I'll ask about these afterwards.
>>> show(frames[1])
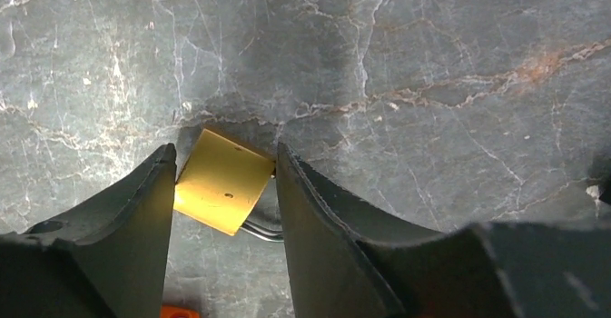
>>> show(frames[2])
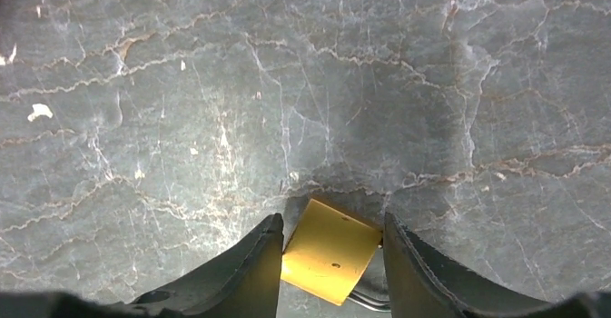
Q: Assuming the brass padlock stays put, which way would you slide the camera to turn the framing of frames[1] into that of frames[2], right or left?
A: left
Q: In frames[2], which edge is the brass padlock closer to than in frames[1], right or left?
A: right
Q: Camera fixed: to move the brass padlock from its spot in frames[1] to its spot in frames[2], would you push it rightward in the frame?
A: yes
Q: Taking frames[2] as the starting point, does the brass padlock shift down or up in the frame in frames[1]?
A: up
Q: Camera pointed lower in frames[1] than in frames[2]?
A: yes
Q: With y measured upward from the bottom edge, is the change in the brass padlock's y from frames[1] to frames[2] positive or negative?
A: negative
